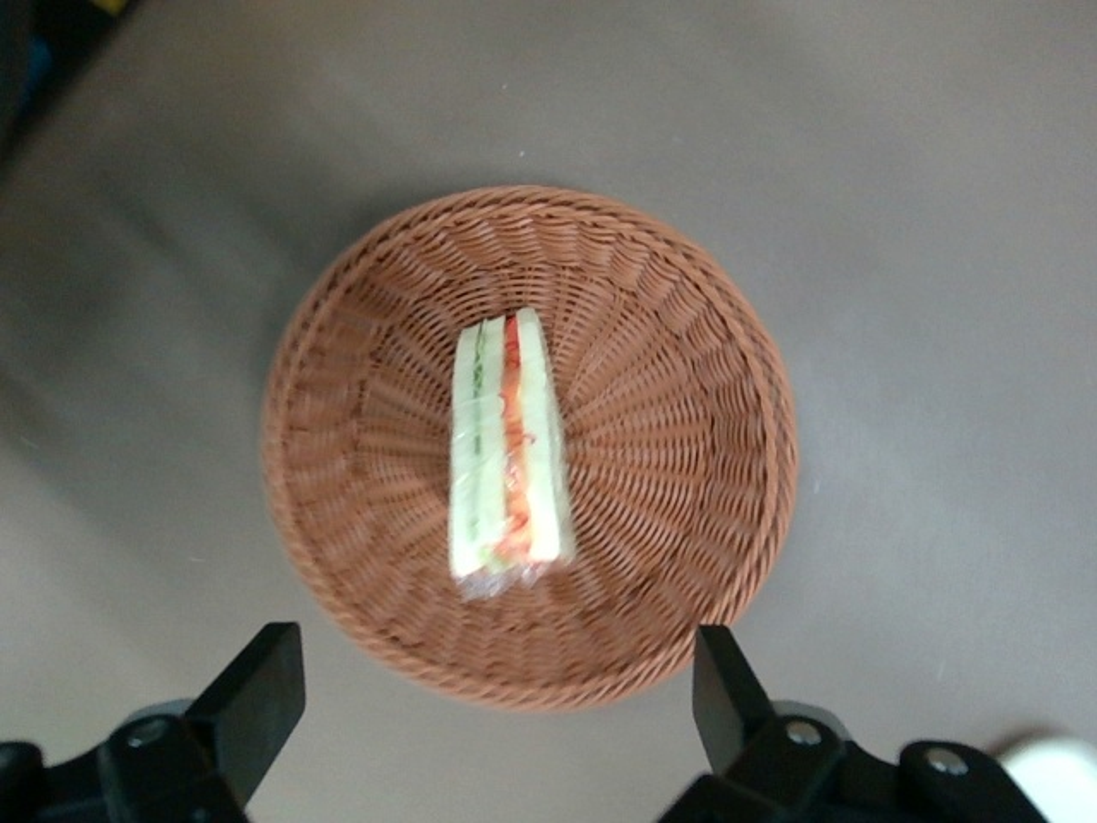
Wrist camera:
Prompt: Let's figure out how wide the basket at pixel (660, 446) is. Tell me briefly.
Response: I'd put it at 28.8 cm.

